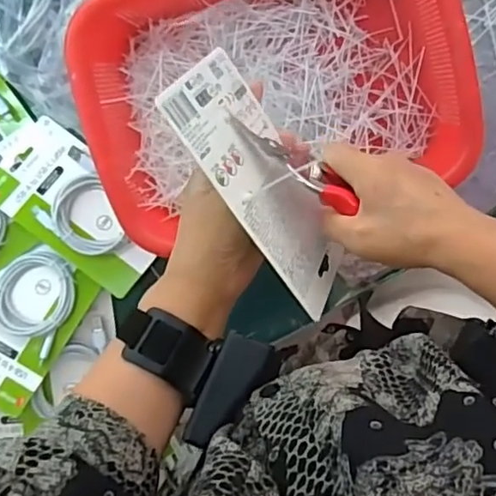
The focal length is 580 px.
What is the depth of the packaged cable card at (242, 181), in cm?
40.2
